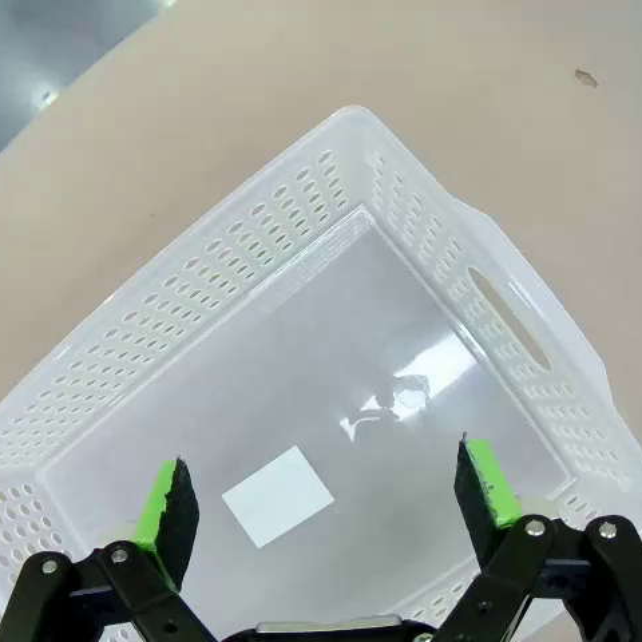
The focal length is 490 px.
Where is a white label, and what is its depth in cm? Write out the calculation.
Pixel: (277, 496)
Opposite edges: (258, 469), (296, 526)
Size in pixels = sqrt((296 - 258)^2 + (526 - 469)^2) = 69 px
True size: about 3.7 cm
Depth = focal length * true size / size in pixels = 490 * 3.7 / 69 = 26.3 cm
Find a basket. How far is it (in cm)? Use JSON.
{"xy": [428, 201], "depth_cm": 18.5}
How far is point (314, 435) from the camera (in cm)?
24.6
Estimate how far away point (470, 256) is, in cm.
18.5
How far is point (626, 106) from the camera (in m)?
0.23
